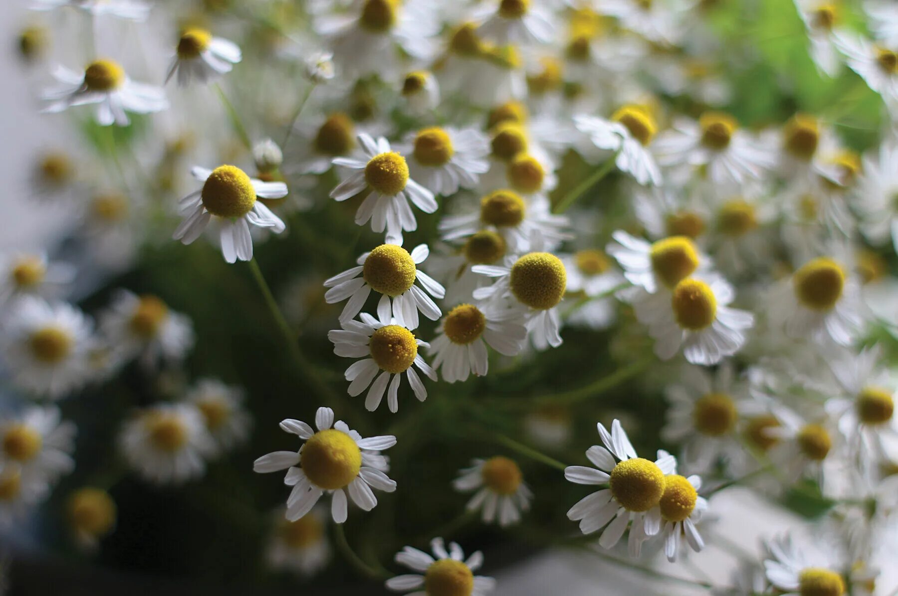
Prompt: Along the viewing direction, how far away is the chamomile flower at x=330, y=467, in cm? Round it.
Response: 14 centimeters.

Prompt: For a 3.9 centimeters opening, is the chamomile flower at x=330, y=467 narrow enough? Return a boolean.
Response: True

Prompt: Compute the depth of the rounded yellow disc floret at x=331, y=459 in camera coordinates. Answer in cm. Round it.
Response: 14 centimeters.

